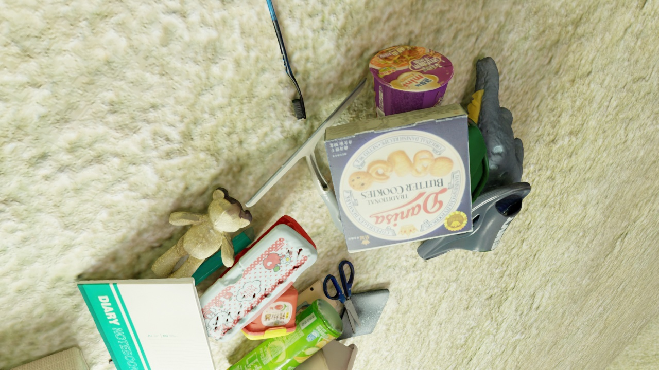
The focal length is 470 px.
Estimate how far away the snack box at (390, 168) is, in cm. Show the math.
Edge pixels: (333, 187), (469, 163)
Physical size across the view ≈ 18.7 cm
Size in pixels = √((469 - 333)² + (187 - 163)²) = 138 px
Depth = focal length × physical size / size in pixels = 470 × 18.7 / 138 = 63.7 cm
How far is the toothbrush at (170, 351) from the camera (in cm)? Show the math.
Edge pixels: (138, 351), (211, 351)
Physical size across the view ≈ 11.3 cm
Size in pixels = 211 - 138 = 73 px
Depth = focal length × physical size / size in pixels = 470 × 11.3 / 73 = 72.8 cm
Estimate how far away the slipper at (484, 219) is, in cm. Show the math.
Edge pixels: (425, 260), (522, 182)
Physical size across the view ≈ 22.2 cm
Size in pixels = √((522 - 425)² + (260 - 182)²) = 124 px
Depth = focal length × physical size / size in pixels = 470 × 22.2 / 124 = 84.1 cm
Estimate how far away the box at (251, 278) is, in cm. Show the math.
Edge pixels: (206, 327), (307, 234)
Physical size across the view ≈ 19.3 cm
Size in pixels = √((307 - 206)² + (327 - 234)²) = 137 px
Depth = focal length × physical size / size in pixels = 470 × 19.3 / 137 = 66.2 cm
